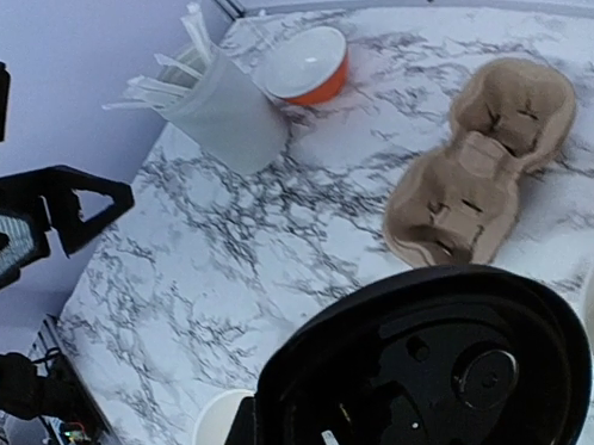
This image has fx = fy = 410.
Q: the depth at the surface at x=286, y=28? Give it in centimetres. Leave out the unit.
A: 63.9
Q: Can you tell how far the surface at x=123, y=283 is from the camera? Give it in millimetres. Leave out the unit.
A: 592
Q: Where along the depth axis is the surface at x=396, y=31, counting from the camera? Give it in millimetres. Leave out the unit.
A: 498
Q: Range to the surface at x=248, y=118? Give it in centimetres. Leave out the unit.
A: 46.8
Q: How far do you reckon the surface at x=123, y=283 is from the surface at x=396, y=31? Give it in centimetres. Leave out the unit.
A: 54.0
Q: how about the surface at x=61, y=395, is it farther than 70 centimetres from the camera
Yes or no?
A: no
